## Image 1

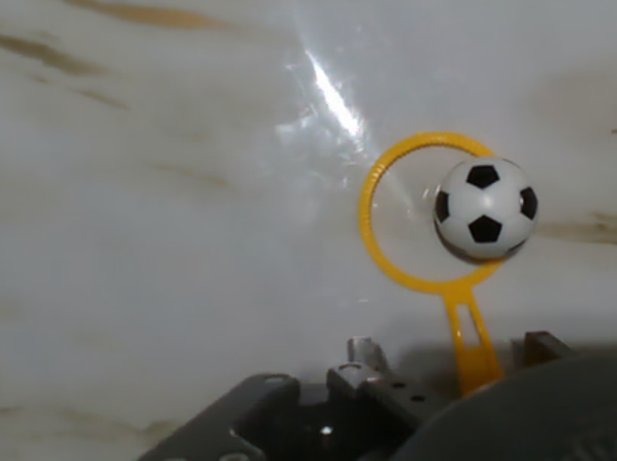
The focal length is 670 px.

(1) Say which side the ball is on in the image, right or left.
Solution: right
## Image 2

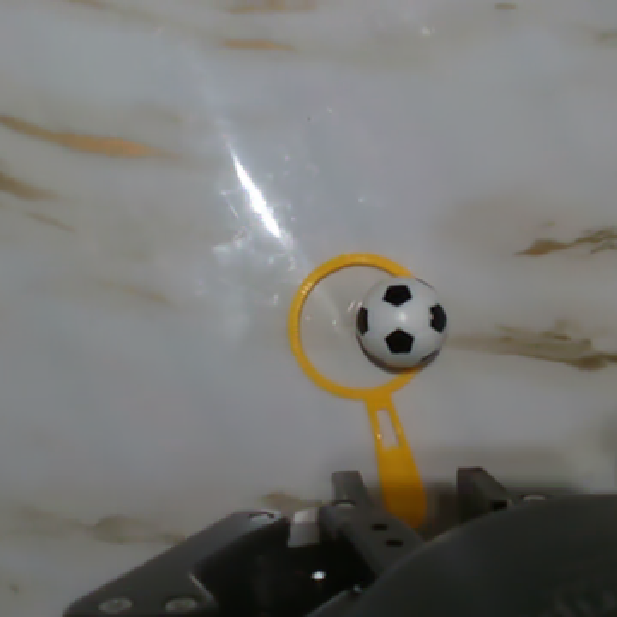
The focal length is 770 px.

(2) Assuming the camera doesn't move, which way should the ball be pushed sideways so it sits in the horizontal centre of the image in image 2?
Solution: left
